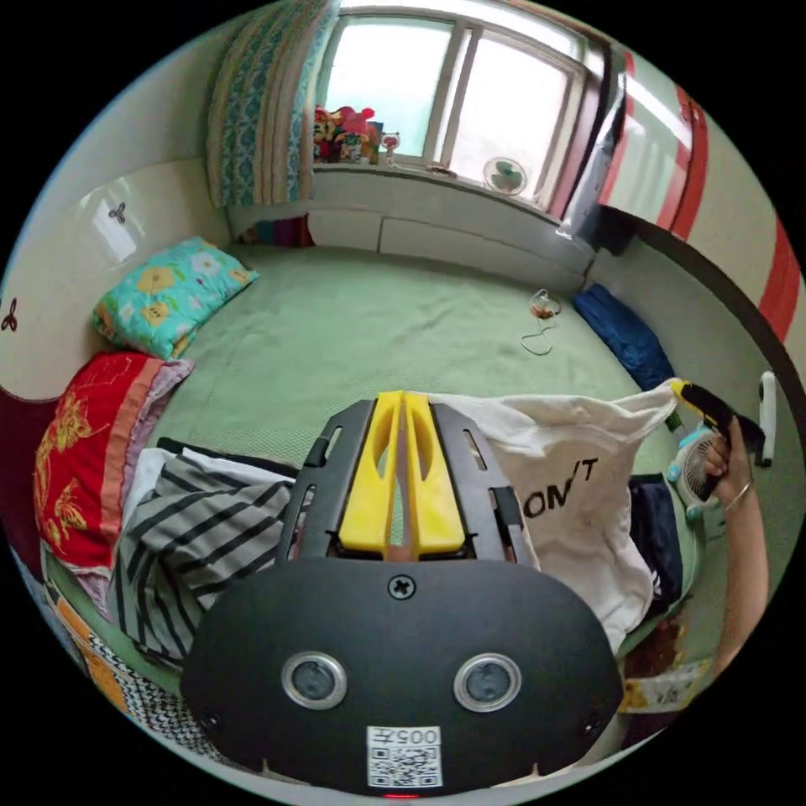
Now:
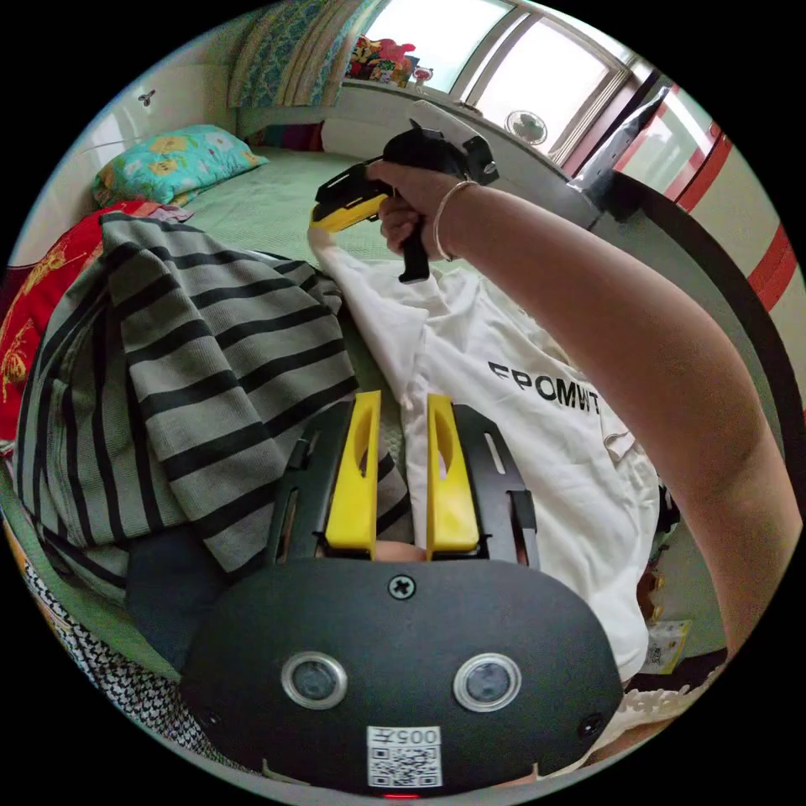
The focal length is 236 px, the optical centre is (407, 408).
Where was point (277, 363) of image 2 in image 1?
hidden
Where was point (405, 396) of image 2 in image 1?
hidden
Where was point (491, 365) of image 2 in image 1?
hidden
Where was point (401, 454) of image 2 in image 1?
hidden
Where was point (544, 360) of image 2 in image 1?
hidden
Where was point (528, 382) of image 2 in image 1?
hidden
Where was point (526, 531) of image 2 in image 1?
on the gripper
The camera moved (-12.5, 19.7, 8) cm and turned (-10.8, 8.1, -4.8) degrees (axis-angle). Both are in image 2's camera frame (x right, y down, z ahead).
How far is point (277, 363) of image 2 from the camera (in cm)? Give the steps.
Match in image 1: hidden, so can't triangulate
Depth ≈ 15.8 cm
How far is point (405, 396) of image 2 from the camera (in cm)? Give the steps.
Match in image 1: hidden, so can't triangulate
Depth ≈ 25.7 cm
